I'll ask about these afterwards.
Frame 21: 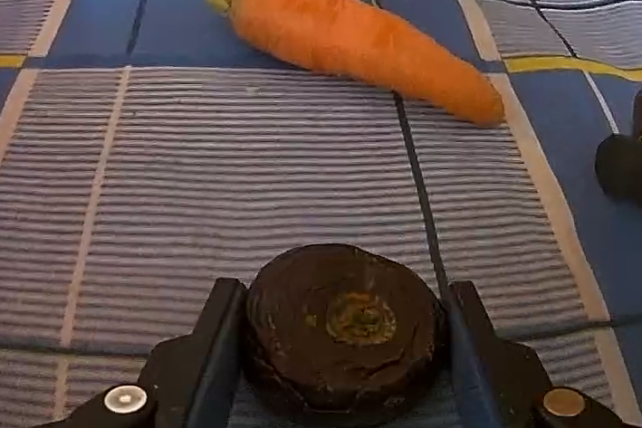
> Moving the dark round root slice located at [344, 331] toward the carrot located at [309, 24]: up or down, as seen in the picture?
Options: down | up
up
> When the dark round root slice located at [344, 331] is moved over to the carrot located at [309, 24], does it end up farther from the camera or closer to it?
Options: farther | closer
farther
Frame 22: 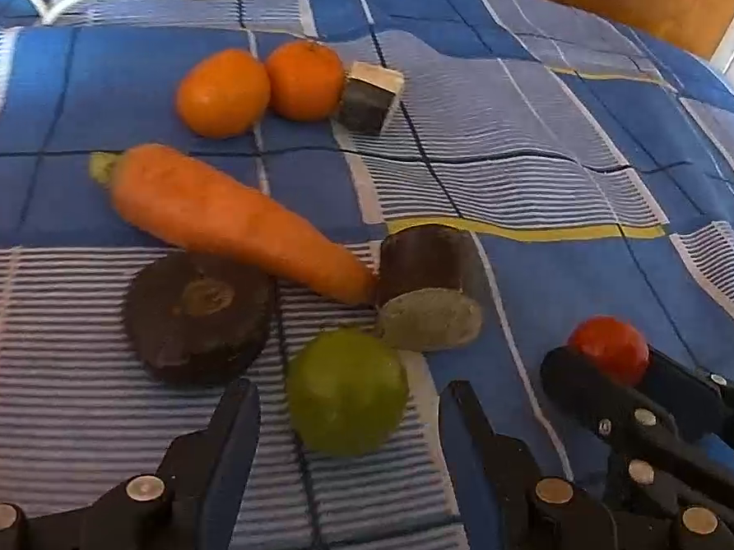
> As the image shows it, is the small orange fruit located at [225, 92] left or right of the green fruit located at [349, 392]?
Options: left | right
left
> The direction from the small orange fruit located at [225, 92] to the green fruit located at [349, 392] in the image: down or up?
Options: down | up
down
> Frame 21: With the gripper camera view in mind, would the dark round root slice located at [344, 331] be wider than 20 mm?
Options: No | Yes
Yes
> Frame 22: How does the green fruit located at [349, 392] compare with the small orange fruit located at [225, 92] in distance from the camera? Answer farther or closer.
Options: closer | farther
closer
